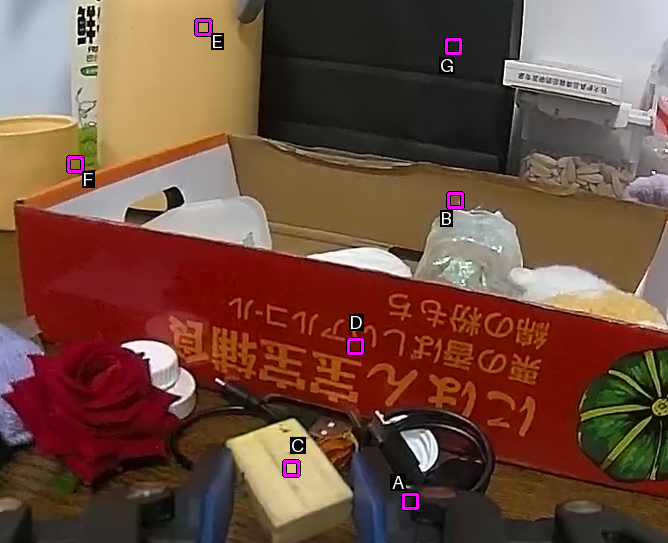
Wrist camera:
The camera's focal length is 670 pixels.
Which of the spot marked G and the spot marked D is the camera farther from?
The spot marked G.

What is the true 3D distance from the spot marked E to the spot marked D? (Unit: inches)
~13.4 inches.

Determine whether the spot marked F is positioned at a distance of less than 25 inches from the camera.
Yes.

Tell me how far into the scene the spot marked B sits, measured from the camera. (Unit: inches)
~17.9 inches.

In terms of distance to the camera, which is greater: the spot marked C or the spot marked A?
The spot marked C.

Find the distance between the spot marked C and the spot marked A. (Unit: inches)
~2.0 inches.

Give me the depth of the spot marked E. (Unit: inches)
~19.3 inches.

